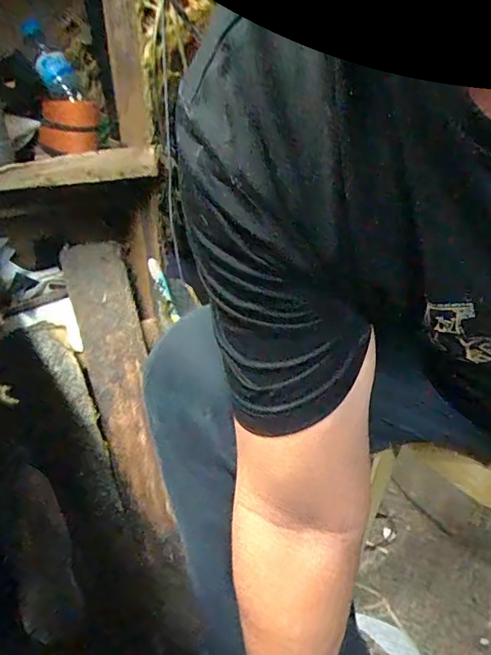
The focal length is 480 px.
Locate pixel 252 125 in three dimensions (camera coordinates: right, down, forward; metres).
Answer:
(0.004, -0.097, 0.230)

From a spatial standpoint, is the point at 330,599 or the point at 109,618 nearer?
the point at 330,599

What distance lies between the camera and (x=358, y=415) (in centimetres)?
31.6

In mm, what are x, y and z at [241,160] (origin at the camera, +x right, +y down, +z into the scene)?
(-2, -82, 234)

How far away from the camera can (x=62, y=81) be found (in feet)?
2.41

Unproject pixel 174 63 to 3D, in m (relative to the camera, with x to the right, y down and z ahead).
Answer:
(-0.089, -0.330, 0.599)

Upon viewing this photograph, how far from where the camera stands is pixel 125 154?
1.994ft

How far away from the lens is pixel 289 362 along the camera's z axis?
11.07 inches

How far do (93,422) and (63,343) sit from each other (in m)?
0.11

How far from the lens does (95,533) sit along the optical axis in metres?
0.62

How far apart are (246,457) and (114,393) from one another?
1.385 ft

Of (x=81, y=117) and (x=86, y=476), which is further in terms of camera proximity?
(x=81, y=117)

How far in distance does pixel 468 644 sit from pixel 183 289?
67.3 cm

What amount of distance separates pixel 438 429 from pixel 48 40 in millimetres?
760

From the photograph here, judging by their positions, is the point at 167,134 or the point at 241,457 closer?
the point at 241,457

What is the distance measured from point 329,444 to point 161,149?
48.1cm

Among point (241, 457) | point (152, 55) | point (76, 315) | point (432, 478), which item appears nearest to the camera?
point (241, 457)

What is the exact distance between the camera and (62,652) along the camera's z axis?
55.5 cm

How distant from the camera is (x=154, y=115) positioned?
24.31 inches

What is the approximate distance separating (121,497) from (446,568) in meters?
0.57

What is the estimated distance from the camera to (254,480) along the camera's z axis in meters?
0.32

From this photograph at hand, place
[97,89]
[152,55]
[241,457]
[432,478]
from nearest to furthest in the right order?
[241,457] < [152,55] < [97,89] < [432,478]

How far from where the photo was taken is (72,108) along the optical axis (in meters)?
0.74
